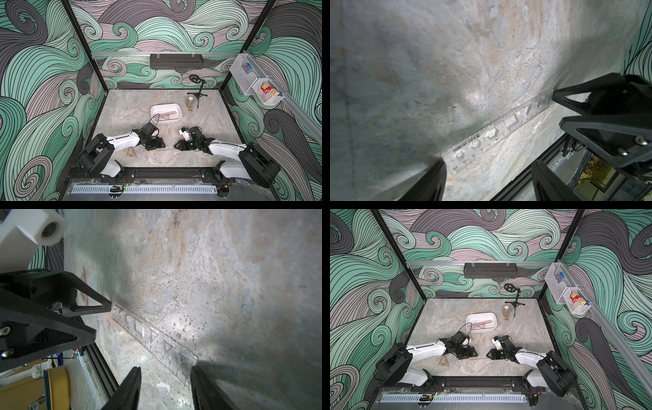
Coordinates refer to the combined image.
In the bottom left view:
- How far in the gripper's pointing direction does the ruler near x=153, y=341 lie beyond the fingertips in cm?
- Around 3.4 centimetres to go.
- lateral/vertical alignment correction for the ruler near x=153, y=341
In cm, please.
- The move is 1.2 centimetres left and 0.1 centimetres up.
